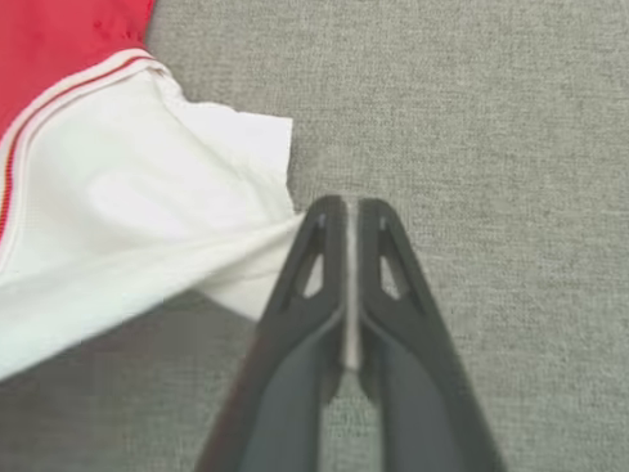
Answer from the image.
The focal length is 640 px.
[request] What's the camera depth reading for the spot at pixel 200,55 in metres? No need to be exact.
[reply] 0.22 meters or so.
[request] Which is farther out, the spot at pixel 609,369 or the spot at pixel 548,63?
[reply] That would be the spot at pixel 548,63.
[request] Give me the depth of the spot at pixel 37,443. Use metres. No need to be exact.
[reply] Close to 0.18 meters.
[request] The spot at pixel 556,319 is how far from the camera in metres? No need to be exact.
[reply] The spot at pixel 556,319 sits about 0.18 meters away.
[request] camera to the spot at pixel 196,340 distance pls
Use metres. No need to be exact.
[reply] Estimated at 0.18 meters.
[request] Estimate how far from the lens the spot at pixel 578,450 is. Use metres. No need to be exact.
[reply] It's about 0.17 meters away.
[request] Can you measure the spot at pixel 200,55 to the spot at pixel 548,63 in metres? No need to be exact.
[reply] Close to 0.12 meters.
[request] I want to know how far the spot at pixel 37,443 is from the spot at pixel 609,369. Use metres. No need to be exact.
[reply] Estimated: 0.16 meters.
